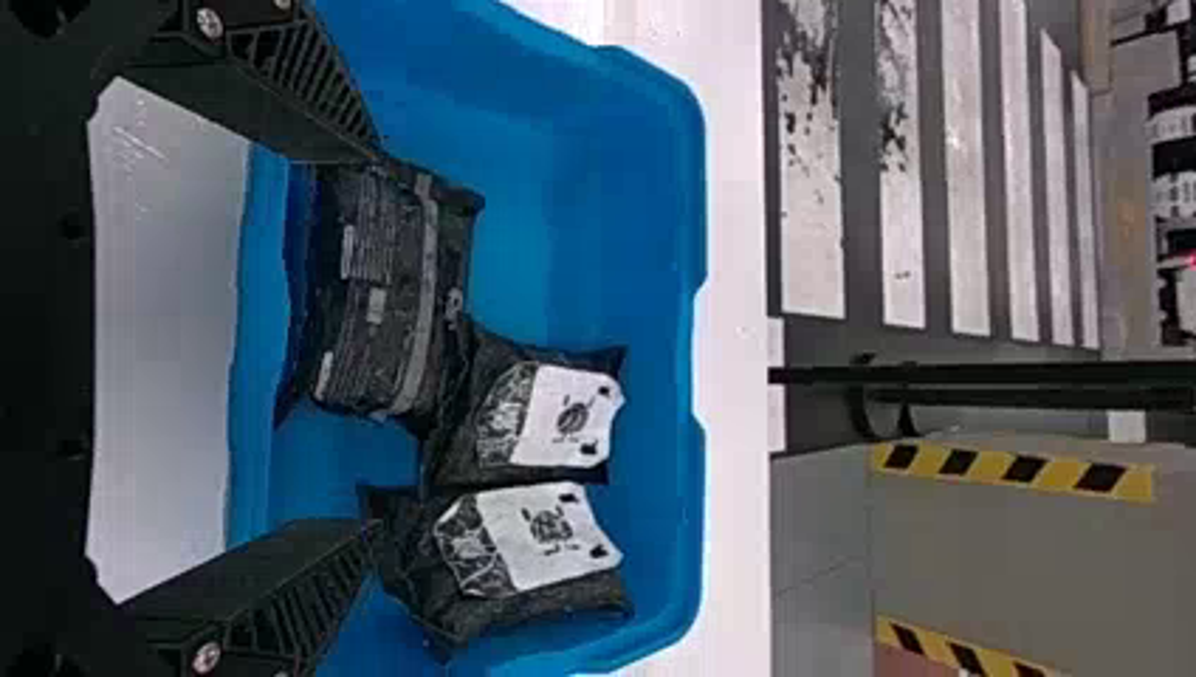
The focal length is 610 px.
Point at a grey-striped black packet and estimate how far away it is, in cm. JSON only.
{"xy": [379, 221], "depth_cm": 26.3}
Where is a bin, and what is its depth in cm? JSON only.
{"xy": [537, 117], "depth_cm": 36.4}
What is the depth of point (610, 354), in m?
0.368
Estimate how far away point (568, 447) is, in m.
0.336
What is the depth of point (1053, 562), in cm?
185.3
